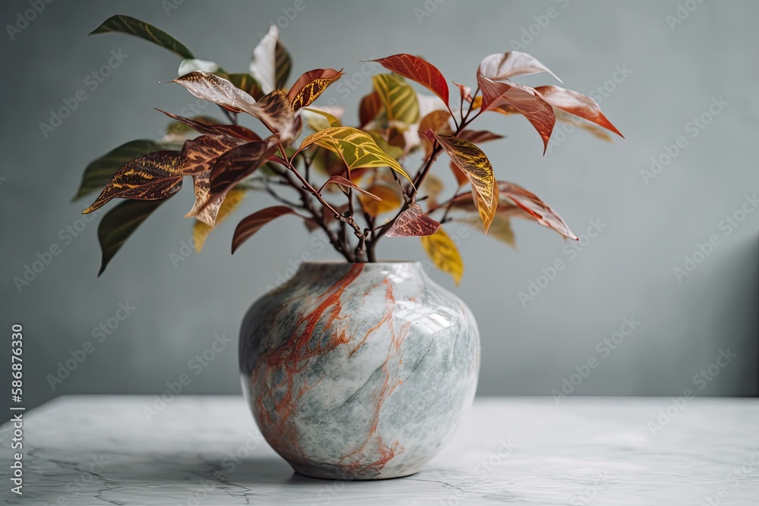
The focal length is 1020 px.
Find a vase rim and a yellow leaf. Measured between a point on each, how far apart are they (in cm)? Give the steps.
Vase rim: pixel (356, 262), depth ≈ 91.1 cm
Yellow leaf: pixel (353, 148), depth ≈ 83.9 cm
Gap across the image ≈ 9.5 cm
Depth gap = 91.1 - 83.9 = 7.2 cm
Distance = √(gap across the image² + depth gap²) = √(9.5² + 7.2²) = 11.9 cm
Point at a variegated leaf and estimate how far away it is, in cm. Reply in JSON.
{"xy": [244, 102], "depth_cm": 77.4}
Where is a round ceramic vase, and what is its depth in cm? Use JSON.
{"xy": [358, 367], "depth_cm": 84.5}
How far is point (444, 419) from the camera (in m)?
0.887
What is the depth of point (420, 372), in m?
0.861
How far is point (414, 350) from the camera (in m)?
0.860
